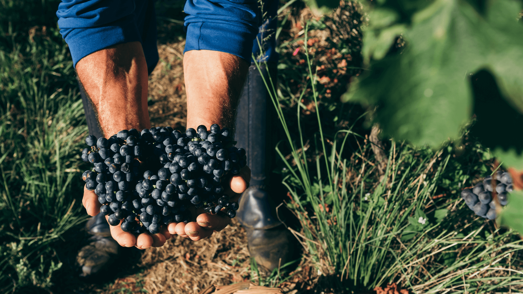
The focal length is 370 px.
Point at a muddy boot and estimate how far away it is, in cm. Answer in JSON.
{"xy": [261, 165], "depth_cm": 74.9}
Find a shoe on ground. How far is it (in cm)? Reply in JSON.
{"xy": [97, 247], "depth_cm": 76.3}
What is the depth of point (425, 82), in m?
0.23
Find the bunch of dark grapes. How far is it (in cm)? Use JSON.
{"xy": [161, 175], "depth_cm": 45.6}
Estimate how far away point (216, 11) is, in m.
0.57
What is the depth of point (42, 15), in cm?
103.0
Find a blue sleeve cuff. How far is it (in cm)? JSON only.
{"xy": [100, 37], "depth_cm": 56.0}
